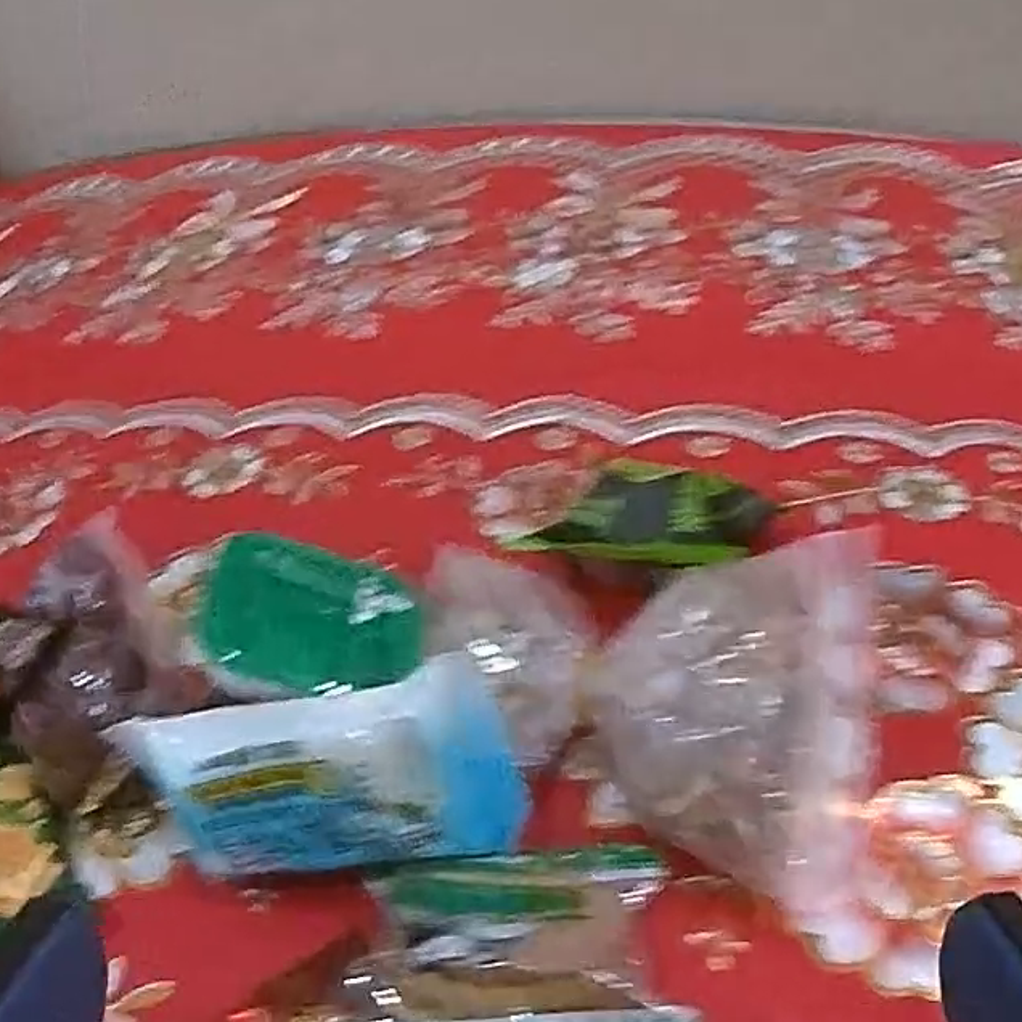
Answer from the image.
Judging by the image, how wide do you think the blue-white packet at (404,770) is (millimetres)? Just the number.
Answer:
37
